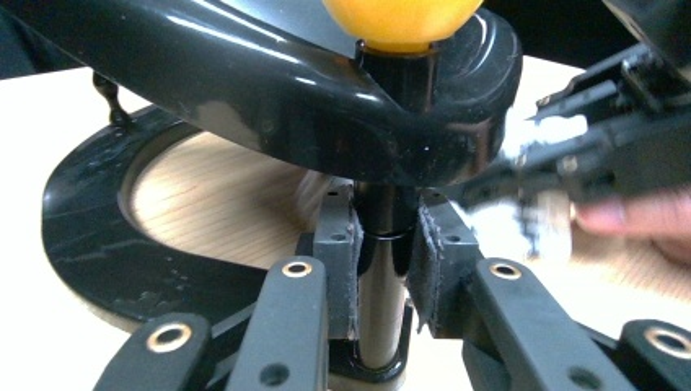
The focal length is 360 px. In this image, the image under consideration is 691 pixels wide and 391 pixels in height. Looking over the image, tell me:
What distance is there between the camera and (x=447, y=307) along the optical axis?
0.078 m

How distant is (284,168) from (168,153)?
93 mm

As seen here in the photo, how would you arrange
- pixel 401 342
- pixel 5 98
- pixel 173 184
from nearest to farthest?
pixel 401 342, pixel 173 184, pixel 5 98

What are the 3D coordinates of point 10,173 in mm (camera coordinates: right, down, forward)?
(-233, -16, 245)

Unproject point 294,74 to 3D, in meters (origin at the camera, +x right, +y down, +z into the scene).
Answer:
(-0.010, -0.023, 0.067)

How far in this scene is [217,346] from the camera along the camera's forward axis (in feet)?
0.206

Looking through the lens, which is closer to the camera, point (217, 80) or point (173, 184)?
point (217, 80)

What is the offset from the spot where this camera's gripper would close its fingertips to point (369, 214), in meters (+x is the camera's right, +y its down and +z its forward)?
(-0.004, -0.003, -0.025)

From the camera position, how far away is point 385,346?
0.352 ft

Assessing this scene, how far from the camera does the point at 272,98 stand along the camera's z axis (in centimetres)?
6.9

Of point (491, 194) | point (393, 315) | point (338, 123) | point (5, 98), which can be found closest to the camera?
point (338, 123)

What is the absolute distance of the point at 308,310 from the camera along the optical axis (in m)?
0.060

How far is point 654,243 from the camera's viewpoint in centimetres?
18.9

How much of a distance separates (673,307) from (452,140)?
0.167 meters

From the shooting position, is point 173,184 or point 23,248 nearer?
point 23,248

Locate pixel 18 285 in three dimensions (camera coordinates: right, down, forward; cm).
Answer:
(-15.7, 4.3, 16.8)

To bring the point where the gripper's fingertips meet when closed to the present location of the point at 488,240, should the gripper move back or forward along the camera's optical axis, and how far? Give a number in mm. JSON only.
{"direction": "forward", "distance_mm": 64}

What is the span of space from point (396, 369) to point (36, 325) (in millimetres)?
154

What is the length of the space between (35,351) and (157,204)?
9.6cm

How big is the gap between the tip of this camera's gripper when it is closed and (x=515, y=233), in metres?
0.096

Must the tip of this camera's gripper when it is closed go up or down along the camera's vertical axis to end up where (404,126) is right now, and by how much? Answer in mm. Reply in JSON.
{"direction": "up", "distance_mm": 21}

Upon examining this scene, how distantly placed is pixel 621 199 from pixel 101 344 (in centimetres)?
21.6

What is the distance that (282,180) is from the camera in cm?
24.1

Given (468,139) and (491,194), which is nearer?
(468,139)

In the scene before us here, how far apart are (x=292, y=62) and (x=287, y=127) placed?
12 mm

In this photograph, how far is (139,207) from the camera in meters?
0.216

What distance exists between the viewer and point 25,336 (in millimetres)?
147
